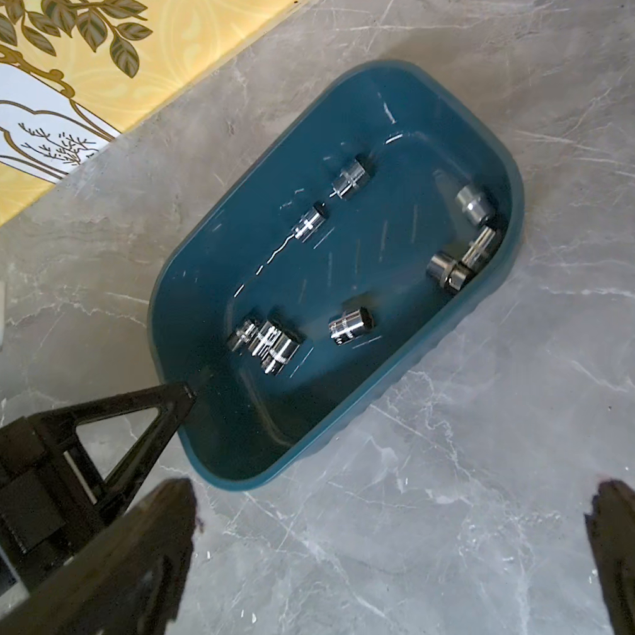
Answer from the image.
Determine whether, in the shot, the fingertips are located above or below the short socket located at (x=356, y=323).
Below.
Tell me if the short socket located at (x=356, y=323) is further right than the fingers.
Nope.
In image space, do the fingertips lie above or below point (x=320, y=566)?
Above.
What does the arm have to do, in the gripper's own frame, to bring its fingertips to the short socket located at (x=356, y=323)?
Left by 17 mm / down by 77 mm / forward by 178 mm.
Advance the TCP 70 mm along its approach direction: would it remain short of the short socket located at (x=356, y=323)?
Yep.
